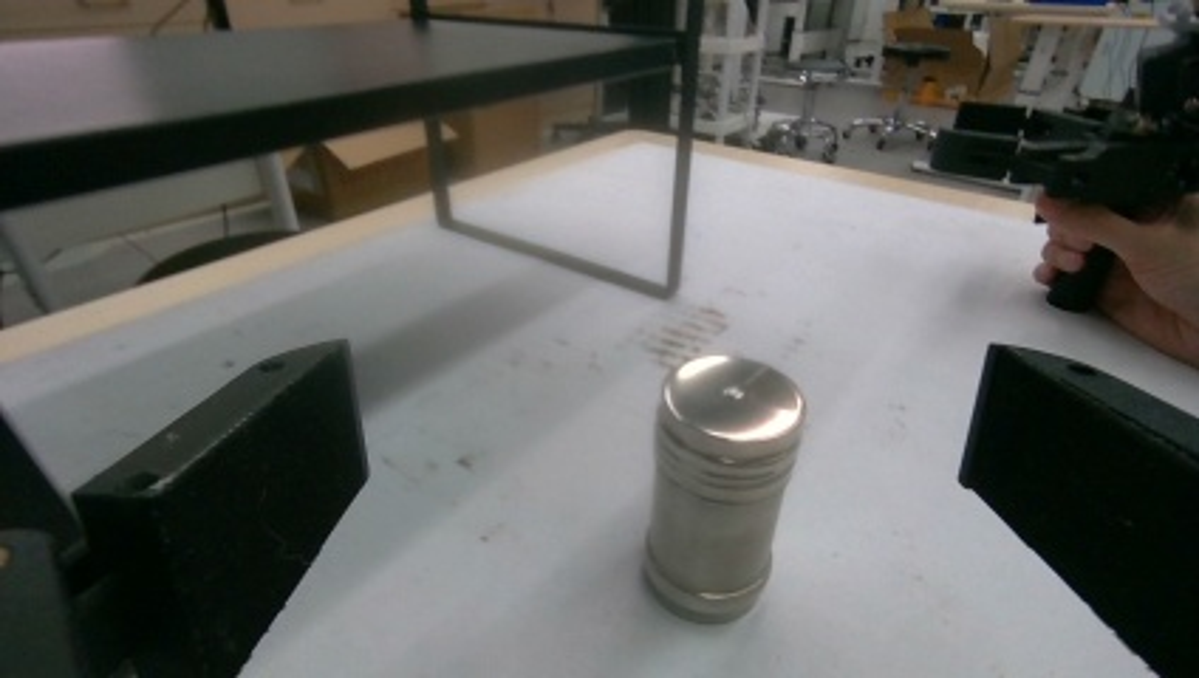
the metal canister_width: 3.6 centimeters
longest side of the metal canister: 8.4 centimeters
